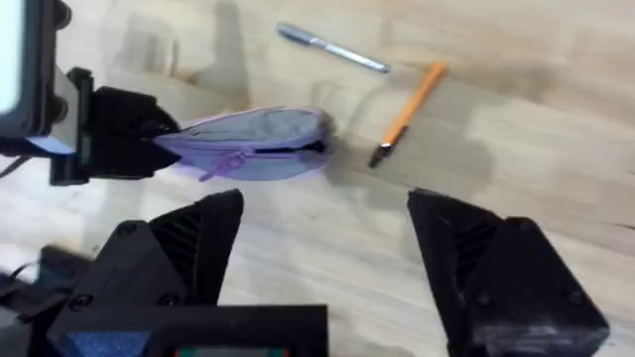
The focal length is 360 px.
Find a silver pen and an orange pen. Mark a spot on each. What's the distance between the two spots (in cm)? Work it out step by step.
Silver pen: at (290, 31), depth ≈ 42.8 cm
Orange pen: at (398, 129), depth ≈ 43.0 cm
Offset in the image plane ≈ 17.3 cm
Depth offset = 43.0 − 42.8 = 0.2 cm
Straight-line distance = √(offset in the image plane² + depth offset²) = √(17.3² + 0.2²) = 17.3 cm
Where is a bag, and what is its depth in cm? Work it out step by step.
Pixel: (261, 144)
Opposite edges: (161, 145), (328, 143)
Size in pixels = √((328 − 161)² + (145 − 143)²) = 167 px
Real size ≈ 18.1 cm
Distance from the camera = focal length × real size ÷ size in pixels = 360 × 18.1 ÷ 167 = 39.0 cm
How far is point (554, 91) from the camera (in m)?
0.402
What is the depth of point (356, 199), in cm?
46.5
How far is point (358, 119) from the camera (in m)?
0.444
